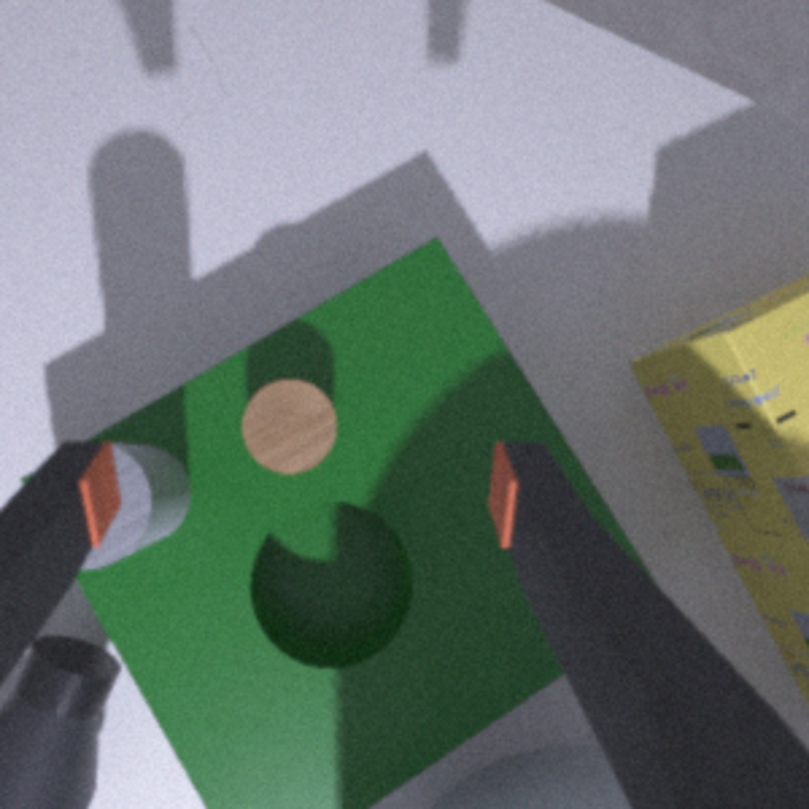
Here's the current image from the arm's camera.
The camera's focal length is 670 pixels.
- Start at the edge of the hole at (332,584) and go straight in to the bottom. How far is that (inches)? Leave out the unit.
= 1
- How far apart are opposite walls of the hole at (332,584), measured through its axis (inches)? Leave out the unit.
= 2
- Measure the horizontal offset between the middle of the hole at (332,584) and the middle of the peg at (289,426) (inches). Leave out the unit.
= 2
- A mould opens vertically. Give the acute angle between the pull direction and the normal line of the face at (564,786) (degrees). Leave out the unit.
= 83
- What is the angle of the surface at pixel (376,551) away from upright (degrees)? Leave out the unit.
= 90
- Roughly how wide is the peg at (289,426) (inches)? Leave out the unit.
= 1
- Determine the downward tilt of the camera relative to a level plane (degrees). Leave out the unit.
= 81
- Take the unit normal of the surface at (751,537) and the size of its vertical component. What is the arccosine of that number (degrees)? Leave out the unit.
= 90
